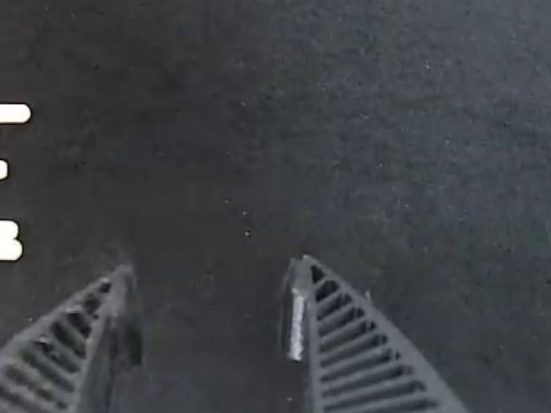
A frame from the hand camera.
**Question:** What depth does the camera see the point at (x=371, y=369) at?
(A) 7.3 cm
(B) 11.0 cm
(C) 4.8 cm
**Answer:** (B) 11.0 cm

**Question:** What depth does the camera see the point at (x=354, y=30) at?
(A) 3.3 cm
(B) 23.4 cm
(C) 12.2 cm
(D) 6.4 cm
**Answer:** (B) 23.4 cm

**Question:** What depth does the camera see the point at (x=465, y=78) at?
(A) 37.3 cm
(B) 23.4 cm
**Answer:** (B) 23.4 cm

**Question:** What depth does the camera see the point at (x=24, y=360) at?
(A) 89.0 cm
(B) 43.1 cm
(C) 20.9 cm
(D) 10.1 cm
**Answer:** (D) 10.1 cm

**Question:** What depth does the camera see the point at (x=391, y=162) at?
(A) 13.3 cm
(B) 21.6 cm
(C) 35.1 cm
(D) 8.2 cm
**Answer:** (B) 21.6 cm

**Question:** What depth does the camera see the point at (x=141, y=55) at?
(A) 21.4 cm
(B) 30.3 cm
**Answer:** (A) 21.4 cm

